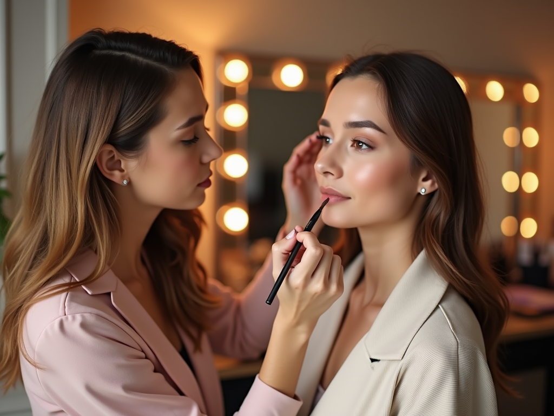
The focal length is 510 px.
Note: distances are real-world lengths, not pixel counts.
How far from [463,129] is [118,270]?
2.72 ft

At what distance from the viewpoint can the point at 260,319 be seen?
55.3 inches

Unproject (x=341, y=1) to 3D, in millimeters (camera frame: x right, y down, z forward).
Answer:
(262, -834, 2057)

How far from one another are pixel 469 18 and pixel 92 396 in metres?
2.18

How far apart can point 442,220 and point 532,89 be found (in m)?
1.69

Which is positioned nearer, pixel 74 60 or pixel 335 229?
pixel 74 60

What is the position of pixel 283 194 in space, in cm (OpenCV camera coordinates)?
(2, -5, 201)

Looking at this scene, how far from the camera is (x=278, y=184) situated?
2.02 m

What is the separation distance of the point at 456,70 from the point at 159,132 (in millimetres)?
1679

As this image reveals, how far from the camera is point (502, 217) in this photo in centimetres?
245

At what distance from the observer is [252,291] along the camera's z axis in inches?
56.0

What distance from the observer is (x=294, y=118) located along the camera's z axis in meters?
2.03

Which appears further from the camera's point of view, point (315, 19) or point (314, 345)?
point (315, 19)

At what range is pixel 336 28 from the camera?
2061 millimetres

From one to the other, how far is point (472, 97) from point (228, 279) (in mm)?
1370

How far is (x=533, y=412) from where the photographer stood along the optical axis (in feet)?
6.57

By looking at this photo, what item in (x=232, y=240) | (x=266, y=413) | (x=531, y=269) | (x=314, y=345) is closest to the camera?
(x=266, y=413)

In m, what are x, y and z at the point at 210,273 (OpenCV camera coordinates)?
(-0.26, 0.26, 1.99)

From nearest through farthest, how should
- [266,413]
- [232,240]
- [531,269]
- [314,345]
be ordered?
[266,413]
[314,345]
[232,240]
[531,269]

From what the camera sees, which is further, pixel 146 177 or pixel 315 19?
pixel 315 19

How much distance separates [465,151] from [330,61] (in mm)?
1077

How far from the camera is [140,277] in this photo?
1.26m

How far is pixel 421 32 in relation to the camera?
221 cm
